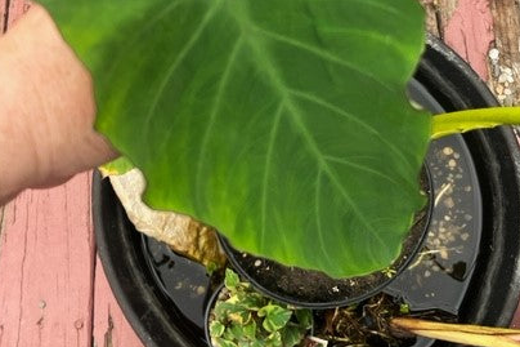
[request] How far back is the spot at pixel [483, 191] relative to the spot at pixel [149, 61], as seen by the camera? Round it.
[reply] 40 centimeters
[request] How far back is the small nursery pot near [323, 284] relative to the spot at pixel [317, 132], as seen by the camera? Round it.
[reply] 29 centimeters
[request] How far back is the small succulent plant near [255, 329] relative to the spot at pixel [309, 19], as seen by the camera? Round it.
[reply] 33 centimeters
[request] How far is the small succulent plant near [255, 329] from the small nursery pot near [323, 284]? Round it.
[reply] 8 centimeters
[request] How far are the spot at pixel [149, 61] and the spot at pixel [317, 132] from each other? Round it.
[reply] 14 centimeters
